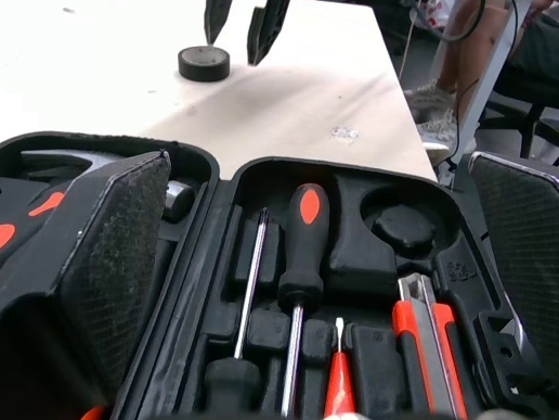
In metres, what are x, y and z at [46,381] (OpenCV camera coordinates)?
(-0.033, 0.024, 0.061)

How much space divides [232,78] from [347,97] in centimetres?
12.0

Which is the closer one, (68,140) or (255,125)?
(68,140)

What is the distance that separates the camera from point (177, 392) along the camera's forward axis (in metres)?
0.156

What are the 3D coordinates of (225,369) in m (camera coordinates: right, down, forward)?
(-0.021, 0.063, 0.171)

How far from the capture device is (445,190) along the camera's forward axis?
0.252m

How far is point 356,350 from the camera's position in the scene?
18.2 cm

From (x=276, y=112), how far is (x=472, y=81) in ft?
3.337

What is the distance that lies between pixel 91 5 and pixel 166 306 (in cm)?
57.5

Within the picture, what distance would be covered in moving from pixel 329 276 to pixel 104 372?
0.496 feet

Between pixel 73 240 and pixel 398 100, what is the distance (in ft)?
1.395

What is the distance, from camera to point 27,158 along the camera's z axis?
26.1 centimetres

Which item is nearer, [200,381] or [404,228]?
[200,381]

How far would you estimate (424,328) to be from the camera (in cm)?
19.3

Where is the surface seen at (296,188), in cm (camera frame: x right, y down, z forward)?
(1.0, -1.4, 26.2)

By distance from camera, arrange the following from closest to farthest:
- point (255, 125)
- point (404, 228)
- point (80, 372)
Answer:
point (80, 372) → point (404, 228) → point (255, 125)

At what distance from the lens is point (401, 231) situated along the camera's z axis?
238mm

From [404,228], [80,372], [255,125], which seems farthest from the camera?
[255,125]

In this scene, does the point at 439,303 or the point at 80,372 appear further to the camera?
the point at 439,303

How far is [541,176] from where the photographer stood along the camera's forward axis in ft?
0.238

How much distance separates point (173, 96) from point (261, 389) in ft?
0.993

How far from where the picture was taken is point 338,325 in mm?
195

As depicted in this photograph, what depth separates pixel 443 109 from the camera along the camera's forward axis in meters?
1.388
